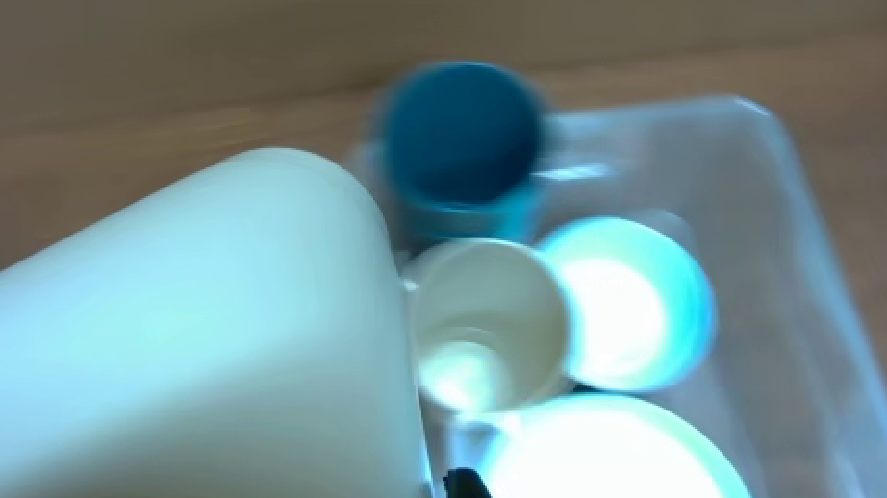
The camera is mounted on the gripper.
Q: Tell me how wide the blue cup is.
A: 8.7 cm.
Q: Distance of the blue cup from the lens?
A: 36.0 cm.
